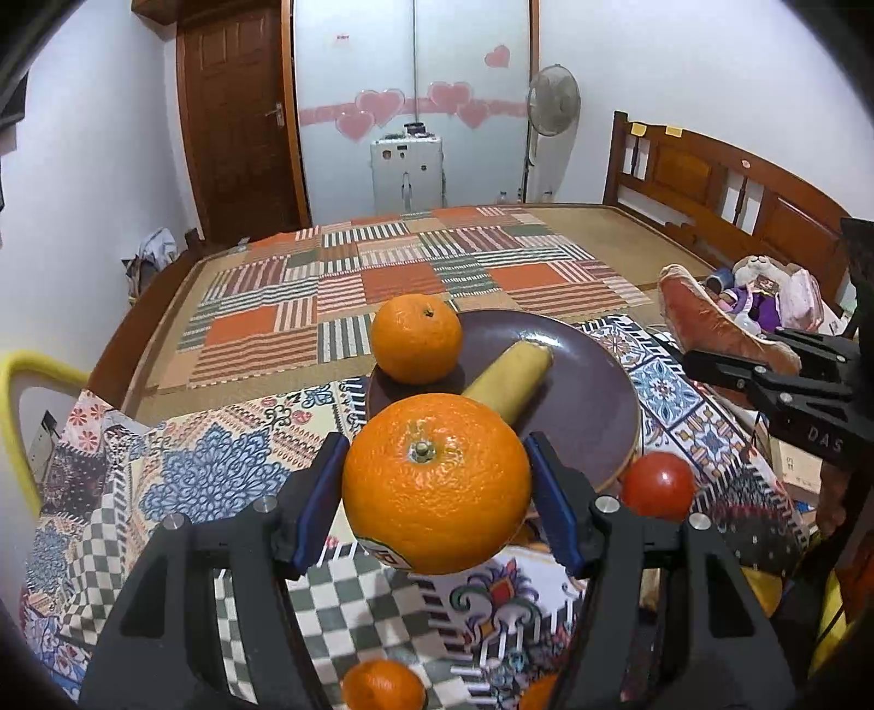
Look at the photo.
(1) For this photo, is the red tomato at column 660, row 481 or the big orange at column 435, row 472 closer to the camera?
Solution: the big orange
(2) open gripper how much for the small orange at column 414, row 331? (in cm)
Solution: 6.3cm
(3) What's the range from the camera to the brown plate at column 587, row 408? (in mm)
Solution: 227mm
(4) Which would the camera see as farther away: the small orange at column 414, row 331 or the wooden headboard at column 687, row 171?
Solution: the wooden headboard
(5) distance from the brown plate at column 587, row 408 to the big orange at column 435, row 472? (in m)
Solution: 0.179m
